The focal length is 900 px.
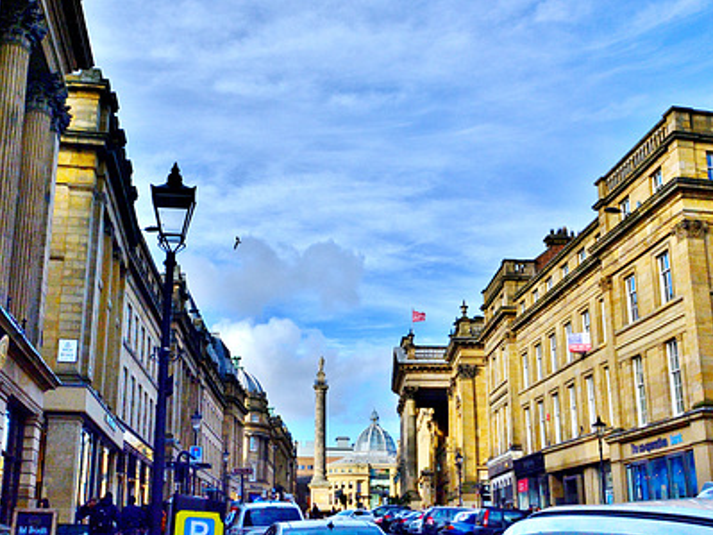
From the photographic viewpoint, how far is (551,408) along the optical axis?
170ft

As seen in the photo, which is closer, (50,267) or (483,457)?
(50,267)

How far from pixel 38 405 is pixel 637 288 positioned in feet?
86.0

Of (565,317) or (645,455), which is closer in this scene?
(645,455)

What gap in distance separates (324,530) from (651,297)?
2974cm

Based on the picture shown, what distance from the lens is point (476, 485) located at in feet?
232

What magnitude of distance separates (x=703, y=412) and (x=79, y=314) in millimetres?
22793

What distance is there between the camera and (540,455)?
52294mm

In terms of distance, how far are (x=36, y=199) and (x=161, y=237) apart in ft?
52.6

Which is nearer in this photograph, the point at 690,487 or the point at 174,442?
the point at 690,487

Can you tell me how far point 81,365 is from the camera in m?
31.3

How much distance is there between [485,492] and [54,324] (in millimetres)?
43753

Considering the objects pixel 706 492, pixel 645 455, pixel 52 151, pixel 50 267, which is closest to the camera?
pixel 706 492

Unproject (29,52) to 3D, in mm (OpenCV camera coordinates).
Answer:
(-8518, -5584, 23014)

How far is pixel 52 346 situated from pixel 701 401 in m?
23.5

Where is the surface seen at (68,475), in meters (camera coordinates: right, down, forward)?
(-9.80, 7.06, 29.94)

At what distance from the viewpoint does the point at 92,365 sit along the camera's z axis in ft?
109

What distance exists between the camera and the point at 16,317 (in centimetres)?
2312

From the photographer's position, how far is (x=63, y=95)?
1079 inches

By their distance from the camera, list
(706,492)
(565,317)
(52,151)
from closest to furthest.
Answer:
(706,492)
(52,151)
(565,317)

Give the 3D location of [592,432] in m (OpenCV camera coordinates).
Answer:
(11.52, 8.06, 44.34)

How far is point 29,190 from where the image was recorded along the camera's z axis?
989 inches

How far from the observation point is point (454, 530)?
3905 cm
